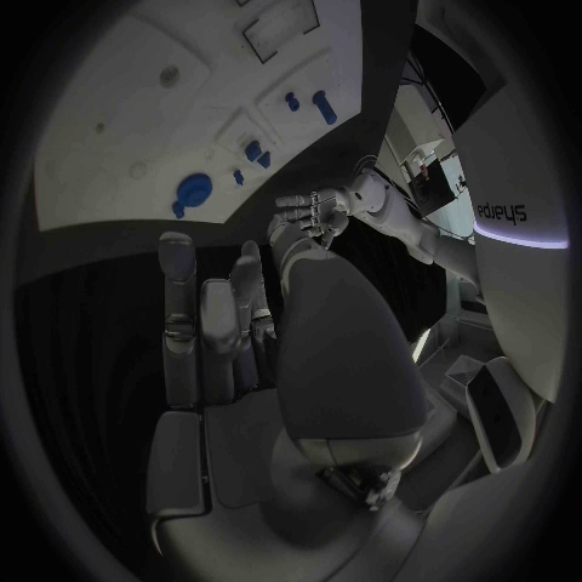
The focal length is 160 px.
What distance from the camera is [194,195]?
22.4 centimetres

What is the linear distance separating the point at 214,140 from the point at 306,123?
0.153 metres

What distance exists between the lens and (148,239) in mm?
256

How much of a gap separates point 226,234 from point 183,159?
307 millimetres

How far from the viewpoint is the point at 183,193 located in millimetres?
210

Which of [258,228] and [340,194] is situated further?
[258,228]

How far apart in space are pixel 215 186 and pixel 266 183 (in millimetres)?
129

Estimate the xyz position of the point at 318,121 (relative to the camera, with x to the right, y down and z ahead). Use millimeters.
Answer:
(55, -240, 226)

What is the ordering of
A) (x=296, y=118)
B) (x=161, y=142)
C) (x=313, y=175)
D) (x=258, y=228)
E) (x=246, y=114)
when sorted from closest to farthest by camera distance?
(x=161, y=142)
(x=246, y=114)
(x=296, y=118)
(x=313, y=175)
(x=258, y=228)

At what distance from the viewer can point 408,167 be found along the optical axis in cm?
118.0

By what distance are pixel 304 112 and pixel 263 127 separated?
0.068 meters

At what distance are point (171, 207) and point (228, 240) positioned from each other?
0.293m

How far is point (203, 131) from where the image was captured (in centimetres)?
15.1

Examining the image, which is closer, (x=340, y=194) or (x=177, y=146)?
(x=177, y=146)

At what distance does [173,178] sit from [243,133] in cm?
11.4

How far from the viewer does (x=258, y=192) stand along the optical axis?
36.4 centimetres

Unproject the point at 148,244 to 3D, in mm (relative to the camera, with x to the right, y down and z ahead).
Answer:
(-297, -80, 268)

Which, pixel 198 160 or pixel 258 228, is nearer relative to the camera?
pixel 198 160

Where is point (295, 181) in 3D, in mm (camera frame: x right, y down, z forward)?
(22, -237, 403)

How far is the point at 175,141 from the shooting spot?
0.445 ft

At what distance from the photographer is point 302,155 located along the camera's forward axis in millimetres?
312

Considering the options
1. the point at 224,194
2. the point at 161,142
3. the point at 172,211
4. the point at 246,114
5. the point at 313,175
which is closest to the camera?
the point at 161,142

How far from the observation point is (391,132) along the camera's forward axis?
1009 mm
